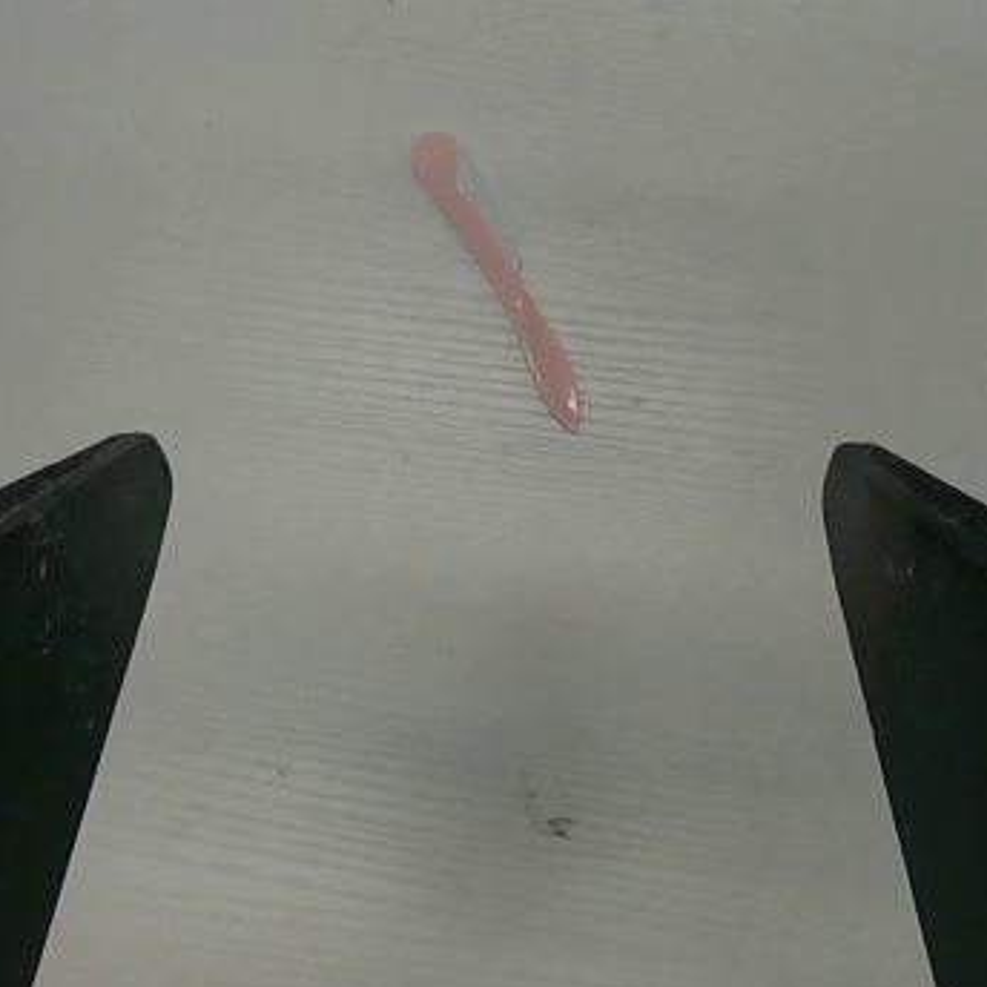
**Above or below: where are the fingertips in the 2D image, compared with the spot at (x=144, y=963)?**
above

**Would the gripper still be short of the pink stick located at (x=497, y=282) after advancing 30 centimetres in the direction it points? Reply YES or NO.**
NO

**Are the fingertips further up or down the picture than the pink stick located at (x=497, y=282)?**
down

